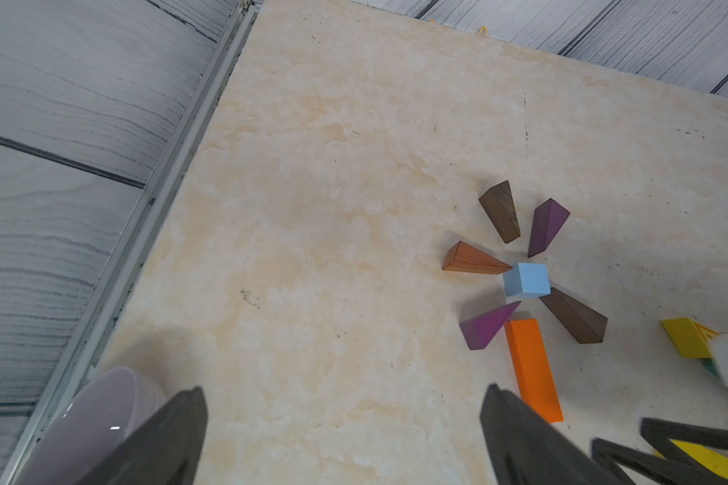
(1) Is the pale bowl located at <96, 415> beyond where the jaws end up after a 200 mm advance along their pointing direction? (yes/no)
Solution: no
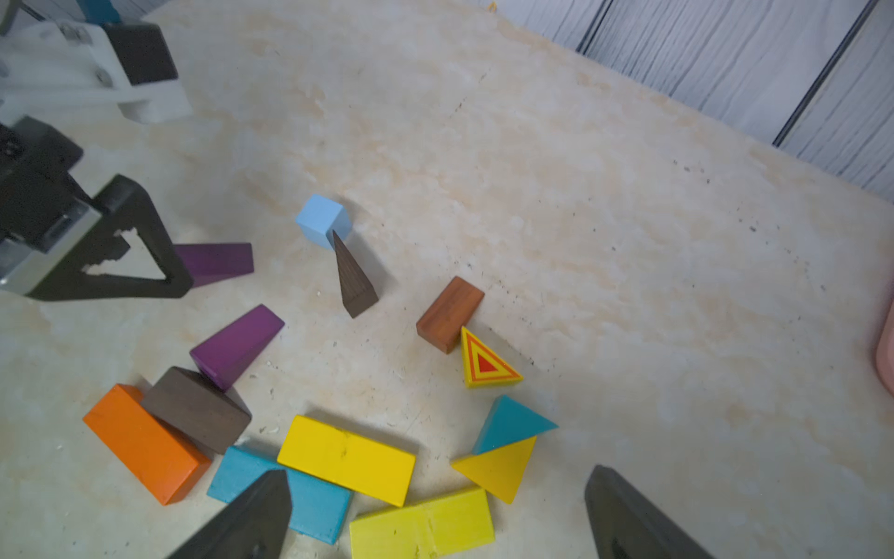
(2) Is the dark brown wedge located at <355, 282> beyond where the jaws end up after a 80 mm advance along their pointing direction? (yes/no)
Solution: yes
